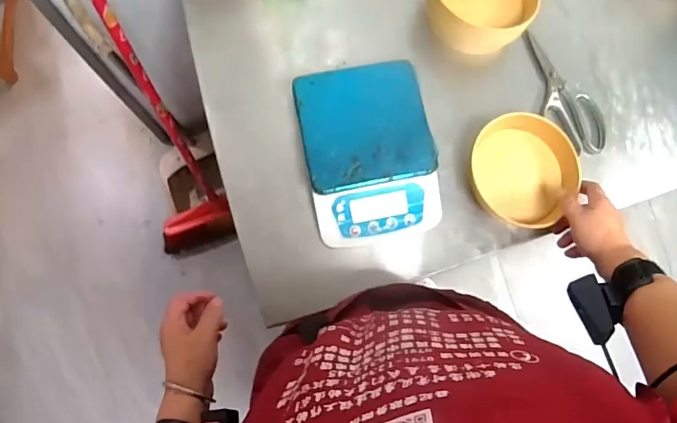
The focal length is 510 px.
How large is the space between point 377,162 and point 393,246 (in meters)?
0.102

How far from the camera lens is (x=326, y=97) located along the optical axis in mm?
579

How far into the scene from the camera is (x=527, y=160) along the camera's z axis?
2.089 feet

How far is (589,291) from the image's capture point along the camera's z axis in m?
0.465

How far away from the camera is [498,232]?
0.611 metres

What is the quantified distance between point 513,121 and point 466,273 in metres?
0.936

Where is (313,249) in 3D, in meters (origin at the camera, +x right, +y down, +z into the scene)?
(-0.029, 0.044, 0.591)

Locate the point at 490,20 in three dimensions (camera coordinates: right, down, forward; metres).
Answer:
(0.192, -0.249, 0.601)

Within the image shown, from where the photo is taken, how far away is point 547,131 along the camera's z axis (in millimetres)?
599

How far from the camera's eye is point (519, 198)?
0.615 meters

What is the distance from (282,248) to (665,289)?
41.9cm

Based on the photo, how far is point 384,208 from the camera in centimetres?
58.9

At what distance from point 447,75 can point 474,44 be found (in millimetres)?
56

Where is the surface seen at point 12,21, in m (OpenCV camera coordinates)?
(-1.201, -0.702, 1.476)

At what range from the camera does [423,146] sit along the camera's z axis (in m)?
0.578

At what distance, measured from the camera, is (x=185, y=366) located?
0.478 metres

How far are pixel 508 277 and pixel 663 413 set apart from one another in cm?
125.6
